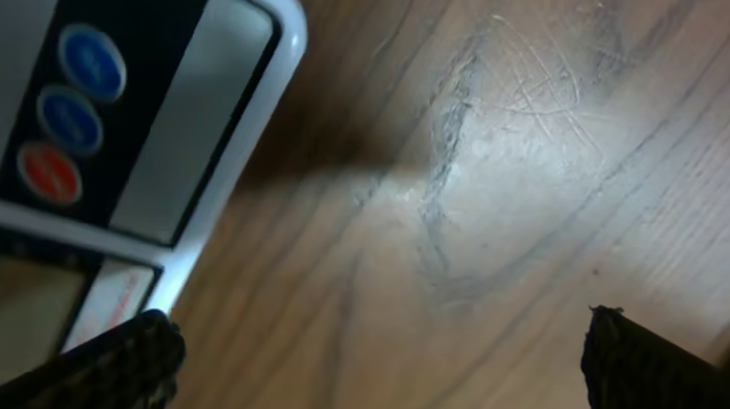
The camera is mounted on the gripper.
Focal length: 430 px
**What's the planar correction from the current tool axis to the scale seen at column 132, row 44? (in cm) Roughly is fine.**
It's 5 cm to the left and 6 cm up.

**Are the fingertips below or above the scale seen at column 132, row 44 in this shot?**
In the shot, the fingertips are below the scale seen at column 132, row 44.

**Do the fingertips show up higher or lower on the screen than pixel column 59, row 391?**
In the photo, the fingertips appear higher than pixel column 59, row 391.

